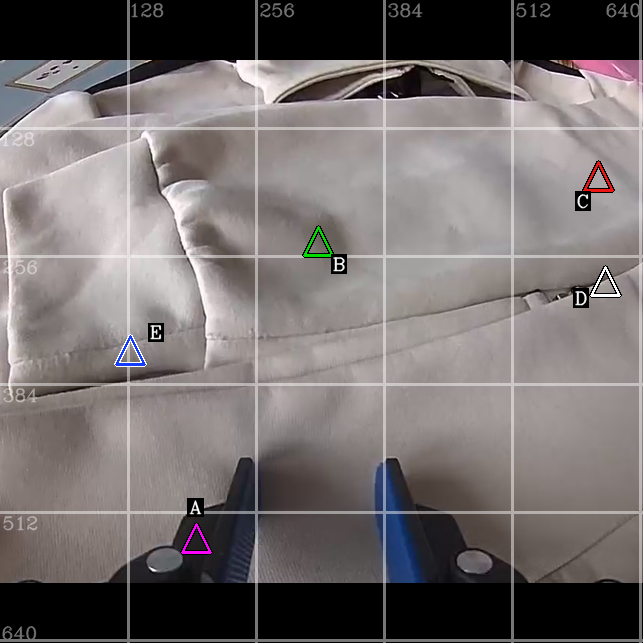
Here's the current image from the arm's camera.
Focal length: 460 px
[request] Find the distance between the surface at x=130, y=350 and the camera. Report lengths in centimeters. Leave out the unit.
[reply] 13.2
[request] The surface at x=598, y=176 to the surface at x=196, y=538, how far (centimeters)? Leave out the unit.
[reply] 29.8
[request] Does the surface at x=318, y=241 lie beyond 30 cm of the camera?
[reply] No.
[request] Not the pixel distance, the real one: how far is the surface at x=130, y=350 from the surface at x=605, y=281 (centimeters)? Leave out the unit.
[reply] 19.5
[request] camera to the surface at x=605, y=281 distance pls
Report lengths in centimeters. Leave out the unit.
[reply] 18.3
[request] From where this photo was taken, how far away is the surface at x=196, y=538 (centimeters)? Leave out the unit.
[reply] 8.4
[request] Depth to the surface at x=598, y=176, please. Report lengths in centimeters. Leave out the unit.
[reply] 25.1
